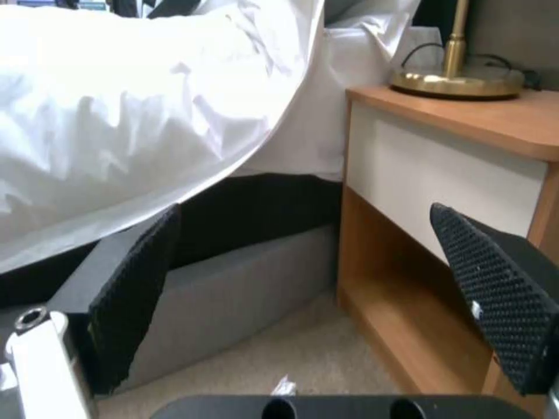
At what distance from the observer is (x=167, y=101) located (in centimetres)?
43.6

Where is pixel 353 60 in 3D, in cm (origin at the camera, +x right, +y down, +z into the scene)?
(15.1, -23.3, 58.7)

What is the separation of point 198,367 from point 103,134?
0.442 meters

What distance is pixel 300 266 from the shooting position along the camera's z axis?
74.8cm

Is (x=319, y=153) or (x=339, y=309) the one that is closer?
(x=319, y=153)

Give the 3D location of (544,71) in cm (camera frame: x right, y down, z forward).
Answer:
(50.0, -19.7, 53.2)

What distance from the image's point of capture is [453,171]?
40.9 cm

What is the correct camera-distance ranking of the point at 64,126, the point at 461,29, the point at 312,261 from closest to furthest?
the point at 64,126 → the point at 461,29 → the point at 312,261

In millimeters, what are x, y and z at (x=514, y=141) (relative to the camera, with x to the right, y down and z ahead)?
(266, -58, 318)

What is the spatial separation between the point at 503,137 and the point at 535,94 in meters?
0.277

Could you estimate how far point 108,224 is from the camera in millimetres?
453

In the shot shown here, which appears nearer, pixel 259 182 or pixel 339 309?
pixel 259 182

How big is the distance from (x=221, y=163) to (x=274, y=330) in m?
0.395

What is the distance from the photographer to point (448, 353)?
586mm

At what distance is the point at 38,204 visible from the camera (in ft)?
1.362

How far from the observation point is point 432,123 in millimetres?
414

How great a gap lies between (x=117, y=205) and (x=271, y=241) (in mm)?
348

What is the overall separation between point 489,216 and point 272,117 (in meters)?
0.323

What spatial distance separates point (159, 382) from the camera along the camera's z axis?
0.629 m

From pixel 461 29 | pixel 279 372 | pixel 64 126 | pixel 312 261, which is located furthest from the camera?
pixel 312 261

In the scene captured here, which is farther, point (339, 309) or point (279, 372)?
point (339, 309)

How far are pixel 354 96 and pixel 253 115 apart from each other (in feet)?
0.743

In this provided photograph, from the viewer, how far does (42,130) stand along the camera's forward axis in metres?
0.392
